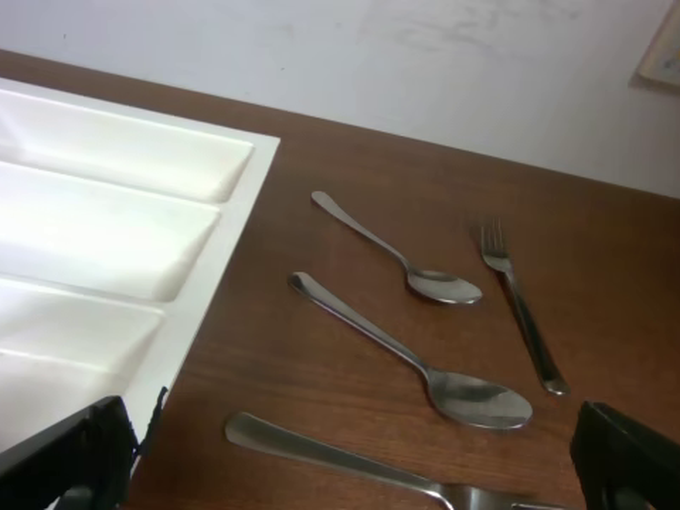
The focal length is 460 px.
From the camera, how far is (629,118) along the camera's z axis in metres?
0.571

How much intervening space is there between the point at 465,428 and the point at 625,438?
0.714 feet

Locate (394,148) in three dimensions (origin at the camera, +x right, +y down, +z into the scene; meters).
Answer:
(0.068, -0.133, 0.571)

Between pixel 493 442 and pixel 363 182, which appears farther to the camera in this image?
pixel 363 182

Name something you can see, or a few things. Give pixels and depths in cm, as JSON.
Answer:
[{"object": "steel fork", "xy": [520, 306], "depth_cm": 37.7}]

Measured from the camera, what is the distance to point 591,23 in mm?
509

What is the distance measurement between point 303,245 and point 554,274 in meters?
0.237

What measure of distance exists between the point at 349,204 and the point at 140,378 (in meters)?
0.283

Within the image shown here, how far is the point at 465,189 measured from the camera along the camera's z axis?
52.6cm

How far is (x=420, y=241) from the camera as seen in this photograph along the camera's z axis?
42.5 centimetres

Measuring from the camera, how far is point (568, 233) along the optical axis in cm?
49.3

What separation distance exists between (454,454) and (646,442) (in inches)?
8.27

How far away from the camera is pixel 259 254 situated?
0.367 meters

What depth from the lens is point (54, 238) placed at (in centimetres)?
33.4

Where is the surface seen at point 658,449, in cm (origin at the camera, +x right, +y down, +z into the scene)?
(4.9, 3.0, 6.9)

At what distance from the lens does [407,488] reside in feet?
0.796

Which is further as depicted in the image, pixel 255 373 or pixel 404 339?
pixel 404 339

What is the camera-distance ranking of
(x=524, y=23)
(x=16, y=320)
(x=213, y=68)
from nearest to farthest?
(x=16, y=320) < (x=524, y=23) < (x=213, y=68)
